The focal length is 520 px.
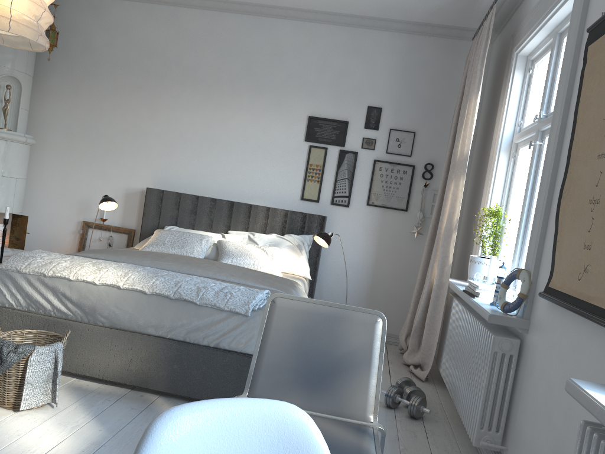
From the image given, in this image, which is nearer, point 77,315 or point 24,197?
point 77,315

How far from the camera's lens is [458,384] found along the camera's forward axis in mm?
3006

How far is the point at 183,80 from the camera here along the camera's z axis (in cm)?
490

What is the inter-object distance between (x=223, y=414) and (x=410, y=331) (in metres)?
3.69

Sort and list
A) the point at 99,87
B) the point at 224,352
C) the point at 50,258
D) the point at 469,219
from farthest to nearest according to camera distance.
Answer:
the point at 99,87
the point at 469,219
the point at 50,258
the point at 224,352

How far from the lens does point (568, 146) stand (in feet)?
7.56

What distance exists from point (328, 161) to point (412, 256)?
114 centimetres

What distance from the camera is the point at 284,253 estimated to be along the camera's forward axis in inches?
172

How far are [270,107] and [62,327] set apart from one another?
280 cm

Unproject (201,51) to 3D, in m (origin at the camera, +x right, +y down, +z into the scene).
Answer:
(-0.94, -1.72, 4.87)

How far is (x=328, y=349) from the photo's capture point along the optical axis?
1.77 metres

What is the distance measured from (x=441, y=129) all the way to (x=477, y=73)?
1076 millimetres

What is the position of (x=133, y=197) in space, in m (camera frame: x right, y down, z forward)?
(-1.62, -0.38, 5.00)

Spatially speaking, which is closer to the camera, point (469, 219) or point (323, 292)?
point (469, 219)

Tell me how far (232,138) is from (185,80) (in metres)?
0.71

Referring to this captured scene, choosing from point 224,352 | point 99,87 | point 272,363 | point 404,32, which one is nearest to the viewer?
point 272,363

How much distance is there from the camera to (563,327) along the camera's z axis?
2.02m

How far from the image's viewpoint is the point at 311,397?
68.7 inches

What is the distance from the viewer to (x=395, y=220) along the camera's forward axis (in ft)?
15.4

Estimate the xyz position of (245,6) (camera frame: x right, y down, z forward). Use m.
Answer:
(-0.51, -2.07, 4.71)

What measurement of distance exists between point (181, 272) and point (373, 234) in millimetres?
1935

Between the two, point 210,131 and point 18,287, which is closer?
point 18,287

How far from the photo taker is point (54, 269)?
2819 millimetres
